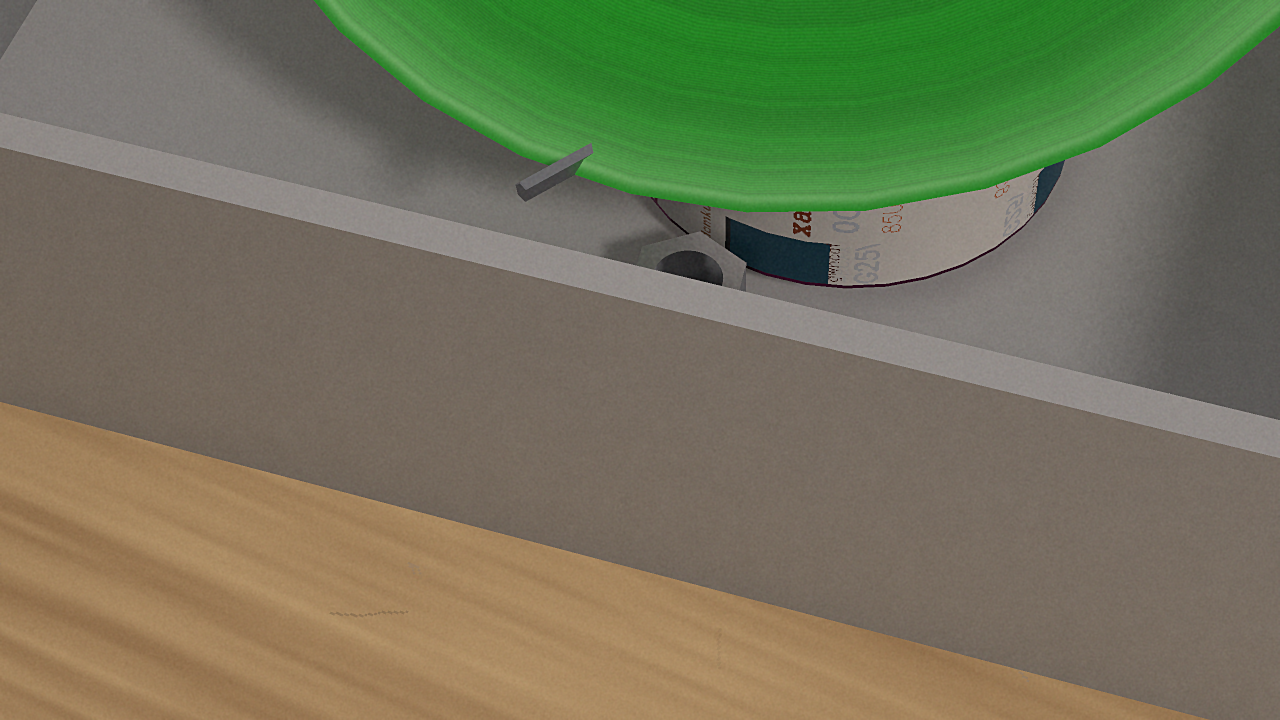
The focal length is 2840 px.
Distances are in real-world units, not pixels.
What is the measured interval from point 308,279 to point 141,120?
0.368ft

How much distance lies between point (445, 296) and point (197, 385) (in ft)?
0.21

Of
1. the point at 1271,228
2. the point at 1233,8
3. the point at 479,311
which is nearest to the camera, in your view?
the point at 479,311

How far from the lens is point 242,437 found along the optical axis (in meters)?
0.50

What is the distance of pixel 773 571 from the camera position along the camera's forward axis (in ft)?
1.56

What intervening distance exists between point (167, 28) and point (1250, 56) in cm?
21.3

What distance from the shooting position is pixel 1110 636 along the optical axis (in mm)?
459

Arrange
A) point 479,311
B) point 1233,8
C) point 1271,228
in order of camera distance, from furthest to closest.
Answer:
point 1271,228 → point 1233,8 → point 479,311

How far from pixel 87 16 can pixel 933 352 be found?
22.2cm

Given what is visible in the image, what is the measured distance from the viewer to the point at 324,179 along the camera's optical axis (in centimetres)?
53.9

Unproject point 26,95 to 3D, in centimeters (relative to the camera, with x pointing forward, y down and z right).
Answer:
(55.4, -5.2, -12.0)

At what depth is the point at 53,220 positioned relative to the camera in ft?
1.51

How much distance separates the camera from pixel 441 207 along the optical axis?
21.05 inches

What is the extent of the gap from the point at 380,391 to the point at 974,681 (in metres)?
0.11

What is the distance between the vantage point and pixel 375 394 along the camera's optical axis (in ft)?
1.55

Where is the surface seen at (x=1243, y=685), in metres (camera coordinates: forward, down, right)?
(0.458, 0.052, 0.097)

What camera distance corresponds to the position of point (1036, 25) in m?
0.49

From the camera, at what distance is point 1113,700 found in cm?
47.1

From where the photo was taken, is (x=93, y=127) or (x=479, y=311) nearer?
(x=479, y=311)

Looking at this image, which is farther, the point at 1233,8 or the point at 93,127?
the point at 93,127

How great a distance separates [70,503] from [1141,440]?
19.3 cm

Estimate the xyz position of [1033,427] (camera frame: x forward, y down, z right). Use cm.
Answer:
(42.2, 1.0, 5.8)
